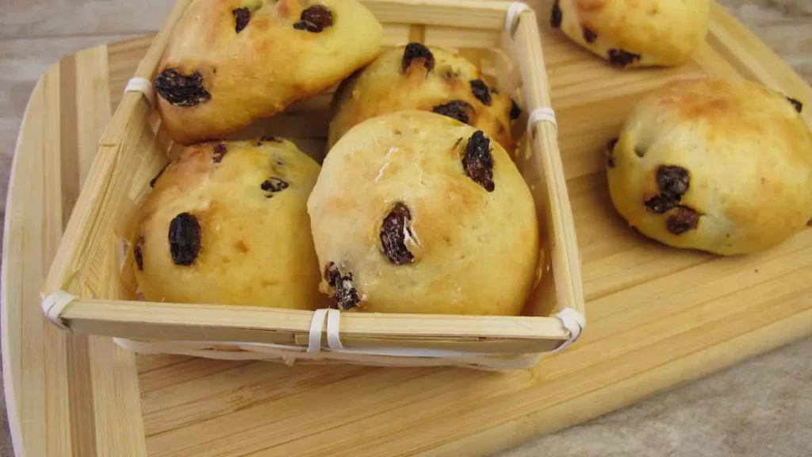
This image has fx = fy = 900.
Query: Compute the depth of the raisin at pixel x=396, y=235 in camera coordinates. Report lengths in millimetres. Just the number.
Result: 252
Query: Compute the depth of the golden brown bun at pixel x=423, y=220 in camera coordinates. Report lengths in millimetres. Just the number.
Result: 253
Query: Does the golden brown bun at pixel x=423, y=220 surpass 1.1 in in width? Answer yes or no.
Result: Yes
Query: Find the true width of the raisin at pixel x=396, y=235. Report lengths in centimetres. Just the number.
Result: 0.8
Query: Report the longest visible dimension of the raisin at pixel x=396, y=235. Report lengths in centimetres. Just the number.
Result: 1.7
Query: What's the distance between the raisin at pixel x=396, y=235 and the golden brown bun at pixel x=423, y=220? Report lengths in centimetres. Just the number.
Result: 0.9
